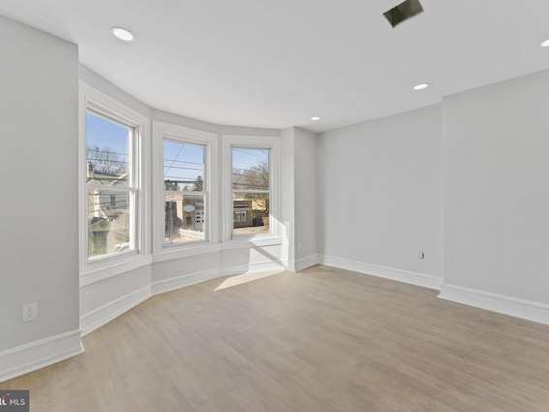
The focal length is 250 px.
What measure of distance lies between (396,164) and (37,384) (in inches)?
178

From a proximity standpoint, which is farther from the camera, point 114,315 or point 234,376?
point 114,315

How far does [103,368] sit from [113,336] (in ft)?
1.61

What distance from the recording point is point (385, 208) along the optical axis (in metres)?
4.03

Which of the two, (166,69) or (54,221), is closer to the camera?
(54,221)

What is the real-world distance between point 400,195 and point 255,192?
2341 millimetres

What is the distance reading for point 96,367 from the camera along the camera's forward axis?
189cm

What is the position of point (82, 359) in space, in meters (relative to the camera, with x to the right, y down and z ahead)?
(-1.52, 1.21, 1.97)

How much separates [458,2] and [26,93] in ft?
10.0

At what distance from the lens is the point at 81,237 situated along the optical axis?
2.34 m

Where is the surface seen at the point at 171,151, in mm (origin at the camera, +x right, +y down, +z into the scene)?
(-1500, -784, 3630)

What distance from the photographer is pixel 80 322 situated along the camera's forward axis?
7.60 ft

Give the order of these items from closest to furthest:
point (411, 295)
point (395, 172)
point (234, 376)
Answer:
point (234, 376)
point (411, 295)
point (395, 172)

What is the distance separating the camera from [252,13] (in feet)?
5.55

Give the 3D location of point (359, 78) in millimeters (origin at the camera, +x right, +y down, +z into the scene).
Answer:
(892, -1342, 2663)

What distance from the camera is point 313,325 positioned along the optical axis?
2535 millimetres

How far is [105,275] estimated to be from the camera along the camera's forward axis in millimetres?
2548

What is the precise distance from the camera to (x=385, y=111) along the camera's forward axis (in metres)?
3.73

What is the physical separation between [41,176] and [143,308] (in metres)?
1.79

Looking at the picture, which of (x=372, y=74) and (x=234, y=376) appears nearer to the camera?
(x=234, y=376)

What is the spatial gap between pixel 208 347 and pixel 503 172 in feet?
11.6

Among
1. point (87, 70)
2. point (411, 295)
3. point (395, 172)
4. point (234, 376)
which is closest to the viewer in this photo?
point (234, 376)

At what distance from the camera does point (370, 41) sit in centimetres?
202
